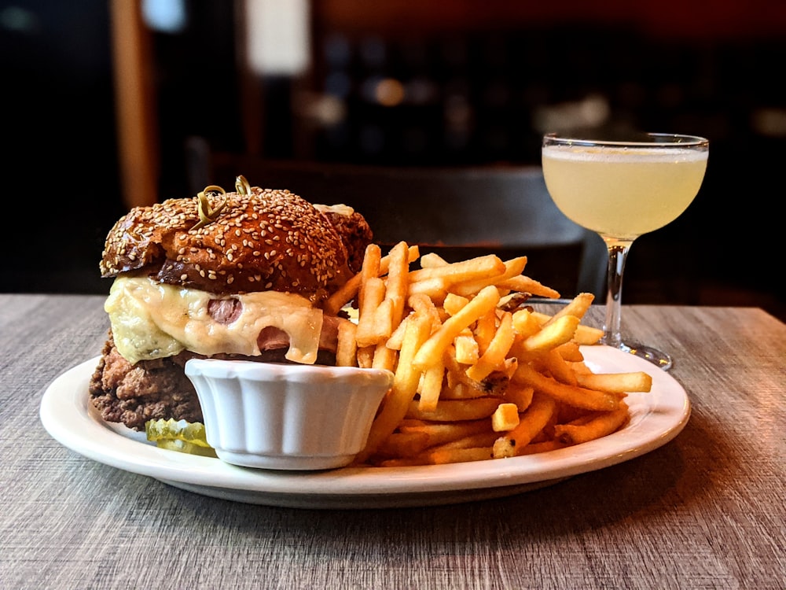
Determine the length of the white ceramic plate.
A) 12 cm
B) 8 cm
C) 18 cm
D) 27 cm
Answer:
D
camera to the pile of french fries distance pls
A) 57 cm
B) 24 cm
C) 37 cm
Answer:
A
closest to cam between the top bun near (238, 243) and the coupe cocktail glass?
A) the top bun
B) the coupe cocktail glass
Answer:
A
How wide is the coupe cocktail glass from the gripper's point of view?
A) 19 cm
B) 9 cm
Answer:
B
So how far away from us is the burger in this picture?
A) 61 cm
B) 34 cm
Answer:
A
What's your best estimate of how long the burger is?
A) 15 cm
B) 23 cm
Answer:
A
